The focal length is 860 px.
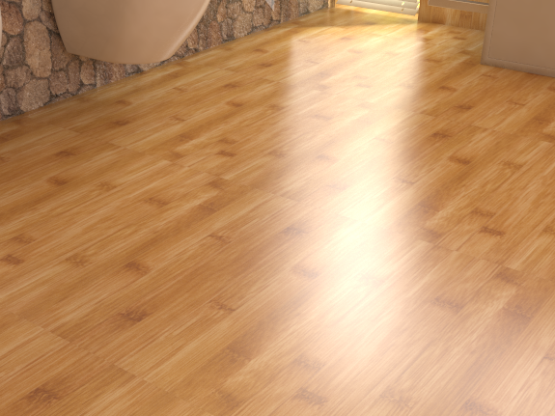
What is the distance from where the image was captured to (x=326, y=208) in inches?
89.6

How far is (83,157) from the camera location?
8.35ft

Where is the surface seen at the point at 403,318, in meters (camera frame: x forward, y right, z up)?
(1.81, 0.26, -0.23)

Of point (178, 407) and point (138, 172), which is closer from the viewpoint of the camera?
point (178, 407)

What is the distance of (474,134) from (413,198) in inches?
21.8

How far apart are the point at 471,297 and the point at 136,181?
997 mm

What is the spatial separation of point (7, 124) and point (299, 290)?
1.38 m

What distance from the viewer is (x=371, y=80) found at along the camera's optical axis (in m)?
3.29

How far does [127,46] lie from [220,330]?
4.30 ft

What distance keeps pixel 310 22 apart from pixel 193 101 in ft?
4.06

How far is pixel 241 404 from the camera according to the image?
1.53m

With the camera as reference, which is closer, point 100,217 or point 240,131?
point 100,217

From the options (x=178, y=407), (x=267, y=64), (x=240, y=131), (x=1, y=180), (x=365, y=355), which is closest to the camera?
(x=178, y=407)

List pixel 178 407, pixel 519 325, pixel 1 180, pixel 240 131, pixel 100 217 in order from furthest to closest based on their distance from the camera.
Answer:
1. pixel 240 131
2. pixel 1 180
3. pixel 100 217
4. pixel 519 325
5. pixel 178 407

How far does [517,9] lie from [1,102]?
1.93m

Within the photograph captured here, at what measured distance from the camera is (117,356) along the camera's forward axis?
1646mm

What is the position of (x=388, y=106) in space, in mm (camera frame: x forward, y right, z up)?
(3020, 380, 348)

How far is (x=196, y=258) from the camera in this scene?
6.60 ft

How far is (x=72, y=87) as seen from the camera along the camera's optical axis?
3004mm

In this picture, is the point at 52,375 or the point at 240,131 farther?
the point at 240,131

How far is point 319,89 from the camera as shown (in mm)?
3180

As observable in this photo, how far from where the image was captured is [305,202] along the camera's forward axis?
2310 mm

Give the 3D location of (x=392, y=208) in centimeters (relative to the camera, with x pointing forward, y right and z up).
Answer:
(229, 30, 0)
